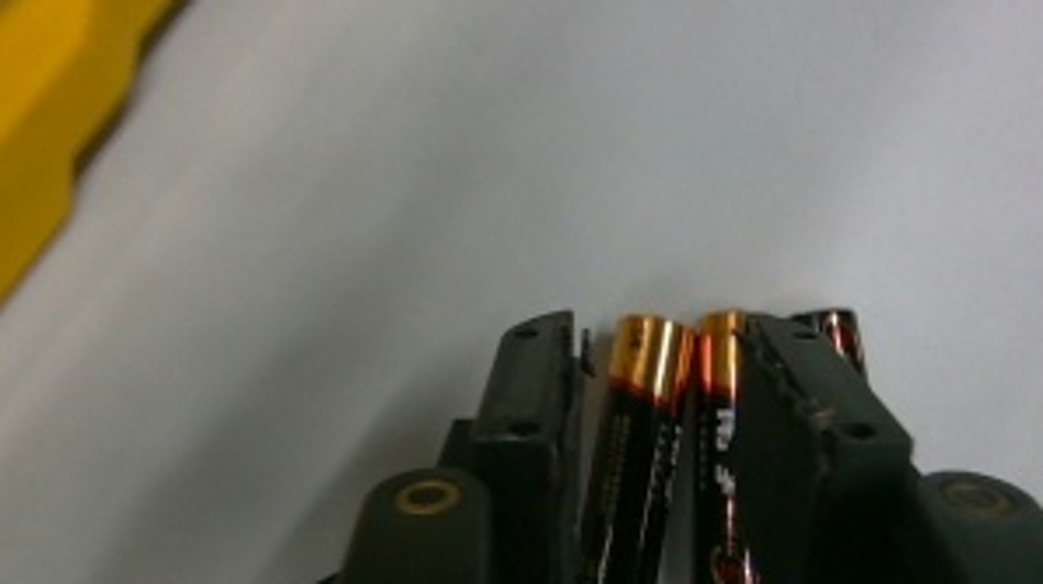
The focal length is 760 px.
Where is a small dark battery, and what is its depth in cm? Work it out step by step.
Position in the image: (628, 505)
Edge pixels: (592, 458), (675, 471)
Span in pixels = sqrt((675 - 592)^2 + (471 - 458)^2) = 84 px
Actual span: about 1.4 cm
Depth = focal length * actual span / span in pixels = 760 * 1.4 / 84 = 12.7 cm
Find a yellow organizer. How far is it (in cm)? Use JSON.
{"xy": [1, 22], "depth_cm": 12.1}
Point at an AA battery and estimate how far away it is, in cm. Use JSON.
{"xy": [726, 571], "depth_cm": 12.6}
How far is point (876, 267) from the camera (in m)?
0.146
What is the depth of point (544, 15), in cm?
15.3
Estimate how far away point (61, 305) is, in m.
0.139
